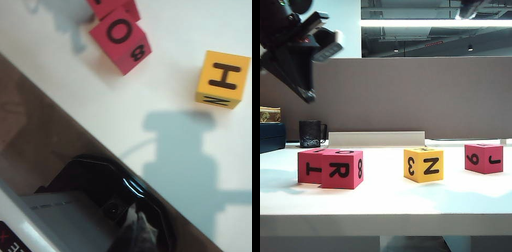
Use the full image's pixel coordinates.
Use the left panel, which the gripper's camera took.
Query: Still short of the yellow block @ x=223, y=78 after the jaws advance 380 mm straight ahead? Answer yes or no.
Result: No
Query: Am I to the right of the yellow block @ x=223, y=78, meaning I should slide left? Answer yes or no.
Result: No
